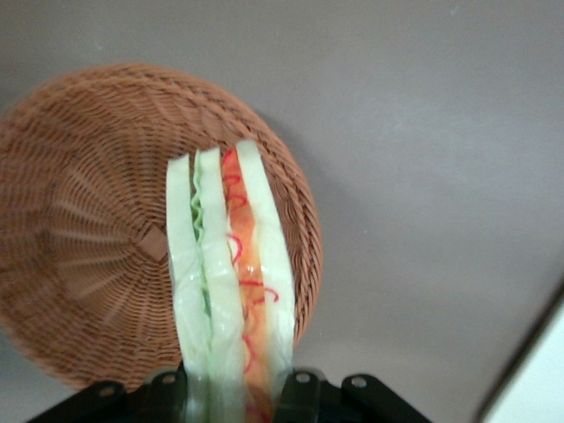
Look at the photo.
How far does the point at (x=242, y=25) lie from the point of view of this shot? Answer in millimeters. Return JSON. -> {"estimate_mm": 281}
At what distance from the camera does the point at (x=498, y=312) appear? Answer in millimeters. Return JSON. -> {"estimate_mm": 327}
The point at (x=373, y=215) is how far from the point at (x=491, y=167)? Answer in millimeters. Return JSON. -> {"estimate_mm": 110}
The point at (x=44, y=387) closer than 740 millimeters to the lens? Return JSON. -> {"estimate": true}
